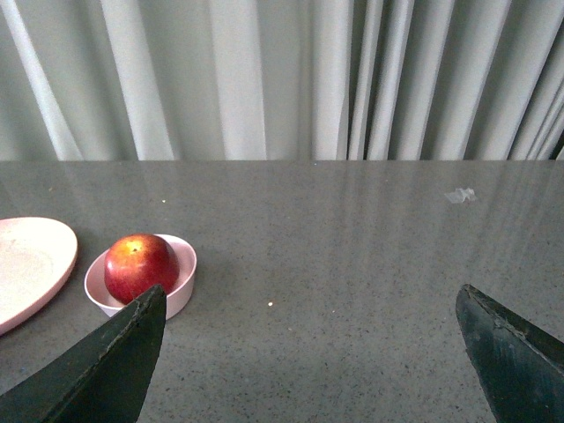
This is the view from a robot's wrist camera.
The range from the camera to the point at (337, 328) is 14.4 in.
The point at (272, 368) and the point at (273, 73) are 19.4 in apart.
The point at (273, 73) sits 24.4 in from the camera.
